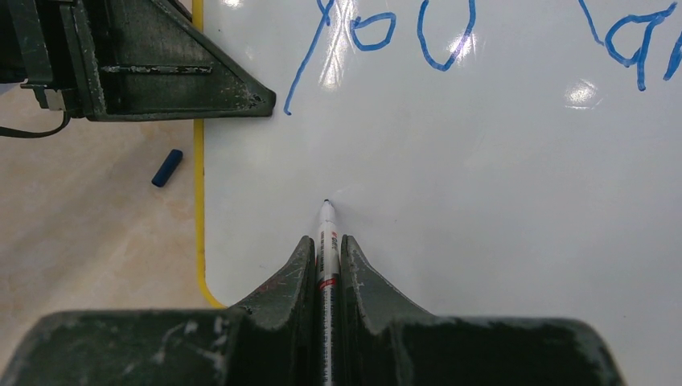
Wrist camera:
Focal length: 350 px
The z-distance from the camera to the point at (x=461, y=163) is 7 inches.
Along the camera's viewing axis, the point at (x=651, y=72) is 6 inches out.
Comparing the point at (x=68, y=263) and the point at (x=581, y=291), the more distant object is the point at (x=68, y=263).
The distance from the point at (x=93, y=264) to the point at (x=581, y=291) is 14 inches.
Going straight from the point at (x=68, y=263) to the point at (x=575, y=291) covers 15 inches.
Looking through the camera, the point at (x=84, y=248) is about 12 inches away.
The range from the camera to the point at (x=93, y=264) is 12 inches.
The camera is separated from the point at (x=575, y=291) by 7 inches.
